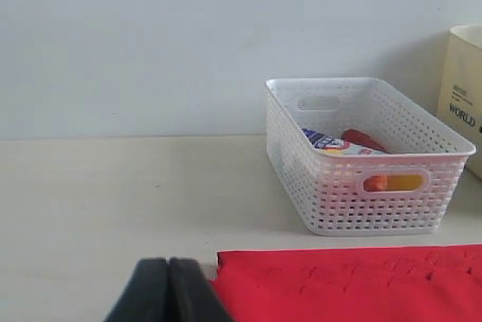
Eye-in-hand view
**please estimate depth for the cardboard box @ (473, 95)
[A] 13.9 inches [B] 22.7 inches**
B

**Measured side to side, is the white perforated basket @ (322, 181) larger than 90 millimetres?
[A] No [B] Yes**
B

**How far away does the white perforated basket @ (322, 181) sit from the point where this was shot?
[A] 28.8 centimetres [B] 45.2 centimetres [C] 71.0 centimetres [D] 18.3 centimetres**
B

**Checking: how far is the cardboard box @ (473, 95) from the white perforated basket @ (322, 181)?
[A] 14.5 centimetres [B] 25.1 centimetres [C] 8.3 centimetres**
B

